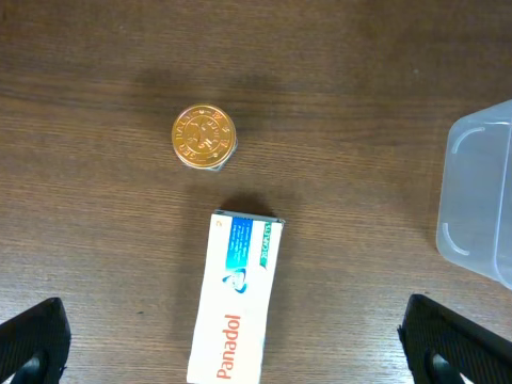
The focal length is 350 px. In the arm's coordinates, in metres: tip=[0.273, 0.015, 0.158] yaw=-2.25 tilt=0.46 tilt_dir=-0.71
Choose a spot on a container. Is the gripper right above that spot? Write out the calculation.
Container: pixel (509, 207)
Spot straight below the gripper: (234, 245)
Error right in the picture ≈ 0.165 m
Error up in the picture ≈ 0.028 m
Picture right, in the arm's axes = (cos(yaw), sin(yaw)) = (cos(-2.25), sin(-2.25)) = (-0.628, -0.778)
Picture up, in the arm's axes = (-sin(yaw), cos(yaw)) = (0.778, -0.628)
Move = error right × picture right + error up × picture up = 0.165 × (-0.628, -0.778) + 0.028 × (0.778, -0.628) = (-0.082, -0.146) m
Goal = tip + move = (0.273, 0.015) + (-0.082, -0.146) = (0.191, -0.131) m
Distance to move = √((-0.082)² + (-0.146)²) = 0.167 m
Lined up (within 0.02 m)? 0.167 ≥ 0.02, so no
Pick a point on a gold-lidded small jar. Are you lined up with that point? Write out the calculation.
Gold-lidded small jar: pixel (203, 129)
Spot straight below the gripper: (234, 245)
Error right in the picture ≈ -0.020 m
Error up in the picture ≈ 0.074 m
Picture right, in the arm's axes = (cos(yaw), sin(yaw)) = (cos(-2.25), sin(-2.25)) = (-0.628, -0.778)
Picture up, in the arm's axes = (-sin(yaw), cos(yaw)) = (0.778, -0.628)
Move = error right × picture right + error up × picture up = -0.020 × (-0.628, -0.778) + 0.074 × (0.778, -0.628) = (0.070, -0.031) m
Goal = tip + move = (0.273, 0.015) + (0.070, -0.031) = (0.343, -0.016) m
Distance to move = √(0.070² + (-0.031)²) = 0.077 m
Lined up (within 0.02 m)? 0.077 ≥ 0.02, so no
